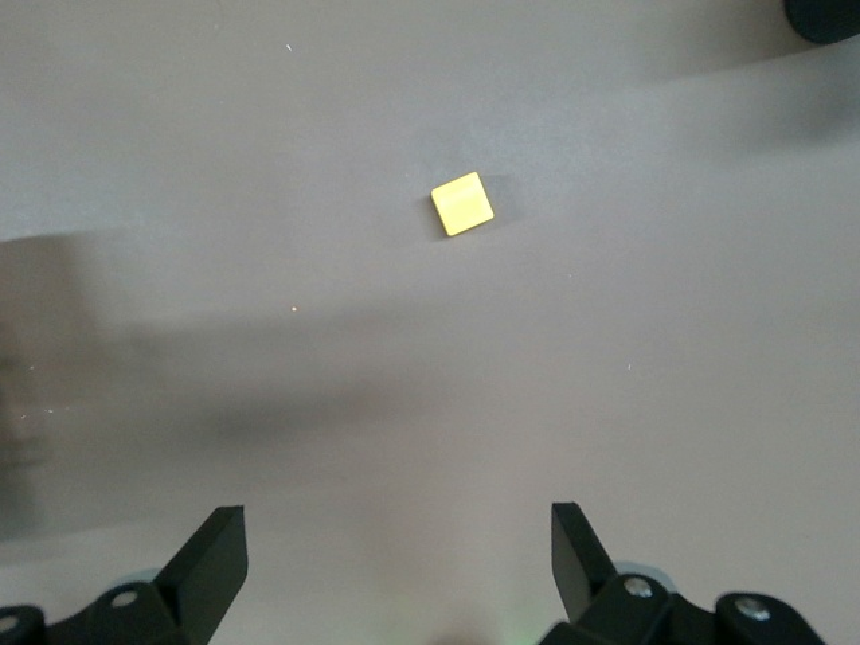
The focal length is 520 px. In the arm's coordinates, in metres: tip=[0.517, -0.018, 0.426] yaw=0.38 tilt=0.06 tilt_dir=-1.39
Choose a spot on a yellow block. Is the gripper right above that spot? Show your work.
Yellow block: at (461, 200)
Going straight down, the gripper lands at: (424, 311)
Offset right in the picture ≈ 0.041 m
Offset up in the picture ≈ 0.121 m
Picture right, in the arm's axes = (cos(yaw), sin(yaw)) = (cos(0.38), sin(0.38)) = (0.929, 0.371)
Picture up, in the arm's axes = (-sin(yaw), cos(yaw)) = (-0.371, 0.929)
Move = offset right * picture right + offset up * picture up = 0.041 * (0.929, 0.371) + 0.121 * (-0.371, 0.929) = (-0.007, 0.128) m
Goal = tip + move = (0.517, -0.018) + (-0.007, 0.128) = (0.510, 0.110) m
Length of the move = sqrt((-0.007)^2 + 0.128^2) = 0.128 m
Lined up (within 0.02 m)? 0.128 >= 0.02, so no
